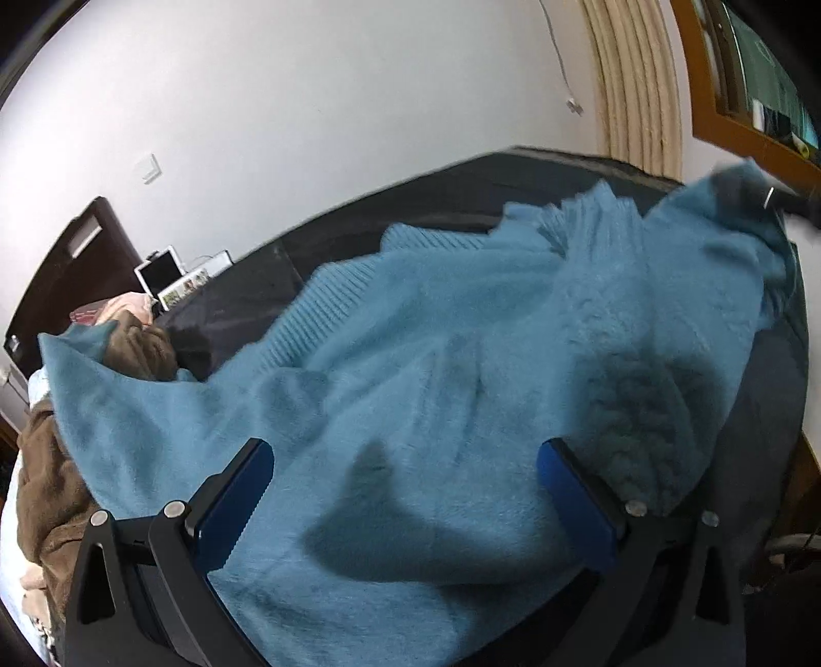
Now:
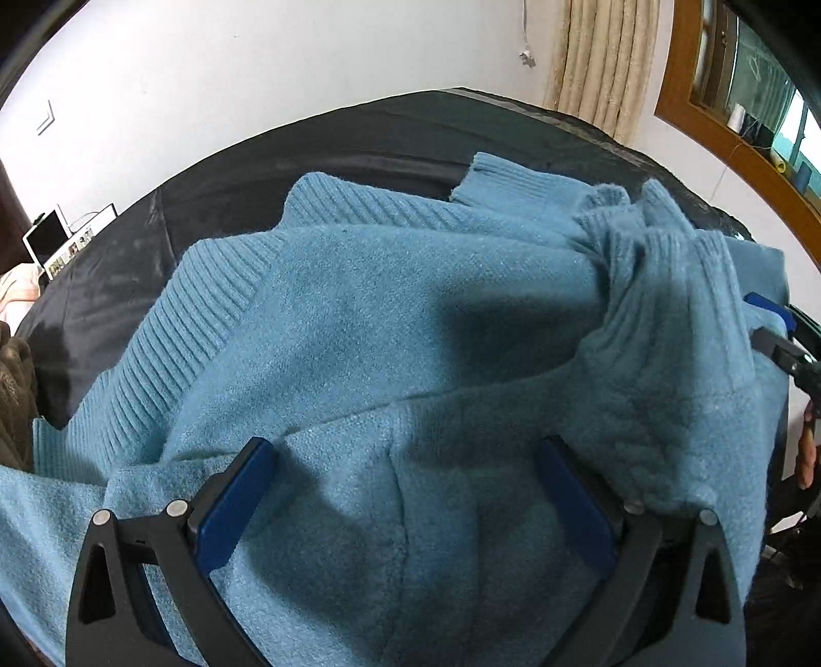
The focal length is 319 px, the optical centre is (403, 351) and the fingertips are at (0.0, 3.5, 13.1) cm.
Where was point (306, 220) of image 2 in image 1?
[398, 251]
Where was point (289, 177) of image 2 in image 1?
[383, 230]
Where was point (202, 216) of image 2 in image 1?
[321, 255]
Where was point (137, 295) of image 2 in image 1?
[271, 303]
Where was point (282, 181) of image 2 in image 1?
[378, 233]
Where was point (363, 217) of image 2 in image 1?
[428, 246]
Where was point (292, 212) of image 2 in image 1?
[386, 247]
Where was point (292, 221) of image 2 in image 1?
[386, 250]
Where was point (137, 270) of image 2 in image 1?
[268, 289]
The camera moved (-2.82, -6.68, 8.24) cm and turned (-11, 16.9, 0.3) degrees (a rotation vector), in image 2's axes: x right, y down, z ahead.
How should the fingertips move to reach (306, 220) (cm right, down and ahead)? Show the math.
In image 1: (398, 251)
Lens distortion: too large to triangulate
Depth ≈ 14.2 cm
Right of the camera ≈ -4.8 cm
Down from the camera ≈ -6.4 cm
From the fingertips = (right, down, depth) - fingertips = (-4.8, -6.4, 14.2) - (0.0, 3.5, 13.1) = (-4.8, -9.9, 1.1) cm
Between the fingers? no
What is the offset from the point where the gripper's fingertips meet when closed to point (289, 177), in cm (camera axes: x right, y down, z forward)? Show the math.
In image 1: (383, 230)
Lens distortion: too large to triangulate
Depth ≈ 24.6 cm
Right of the camera ≈ -10.4 cm
Down from the camera ≈ -15.9 cm
From the fingertips = (right, down, depth) - fingertips = (-10.4, -15.9, 24.6) - (0.0, 3.5, 13.1) = (-10.4, -19.4, 11.5) cm
Between the fingers? no
